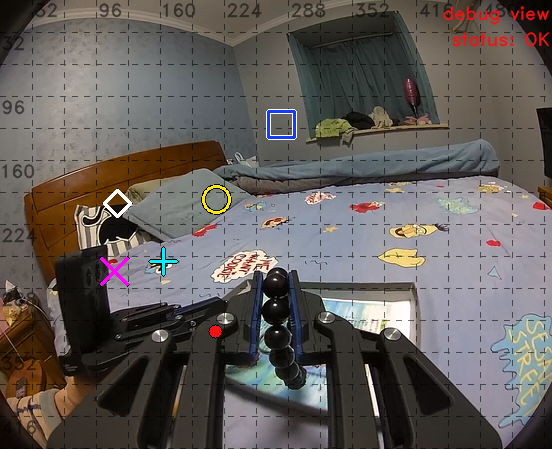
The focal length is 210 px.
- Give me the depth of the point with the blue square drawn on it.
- 2301 millimetres
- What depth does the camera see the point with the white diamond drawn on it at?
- 1046 millimetres
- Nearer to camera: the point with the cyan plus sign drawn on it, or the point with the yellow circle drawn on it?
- the point with the cyan plus sign drawn on it
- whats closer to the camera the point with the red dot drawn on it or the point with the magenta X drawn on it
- the point with the red dot drawn on it
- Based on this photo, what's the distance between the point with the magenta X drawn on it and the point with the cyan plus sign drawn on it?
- 237 millimetres
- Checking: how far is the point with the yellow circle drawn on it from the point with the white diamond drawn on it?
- 646 millimetres
